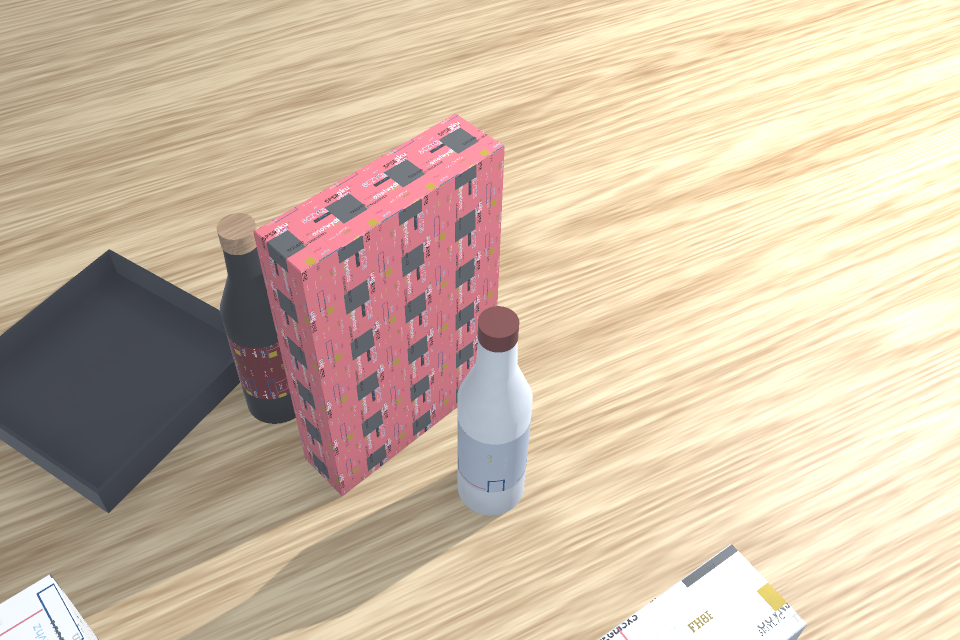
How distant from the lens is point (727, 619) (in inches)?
24.31

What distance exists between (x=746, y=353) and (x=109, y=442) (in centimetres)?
62.4

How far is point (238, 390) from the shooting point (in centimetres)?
93.7

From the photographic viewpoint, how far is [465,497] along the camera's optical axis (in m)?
0.851

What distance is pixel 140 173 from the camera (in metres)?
1.137

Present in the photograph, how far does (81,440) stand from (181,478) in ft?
0.348

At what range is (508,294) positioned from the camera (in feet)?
3.357

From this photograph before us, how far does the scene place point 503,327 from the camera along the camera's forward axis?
693 mm

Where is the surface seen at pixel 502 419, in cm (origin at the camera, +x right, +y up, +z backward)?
(1.7, -7.7, -74.5)

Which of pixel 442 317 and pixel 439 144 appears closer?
pixel 439 144

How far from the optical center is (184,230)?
1.077 metres

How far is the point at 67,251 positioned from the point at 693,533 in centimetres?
72.1

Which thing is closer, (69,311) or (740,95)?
(69,311)

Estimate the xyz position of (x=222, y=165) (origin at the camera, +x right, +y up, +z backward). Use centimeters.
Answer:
(-30.7, 18.4, -114.9)

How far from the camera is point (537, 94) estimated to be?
4.094 ft

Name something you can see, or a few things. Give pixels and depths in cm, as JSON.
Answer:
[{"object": "bottle", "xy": [494, 418], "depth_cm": 74.4}, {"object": "tray", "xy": [111, 377], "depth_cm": 94.1}]

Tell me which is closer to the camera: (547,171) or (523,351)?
(523,351)

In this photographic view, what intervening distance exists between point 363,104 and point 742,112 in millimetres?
484
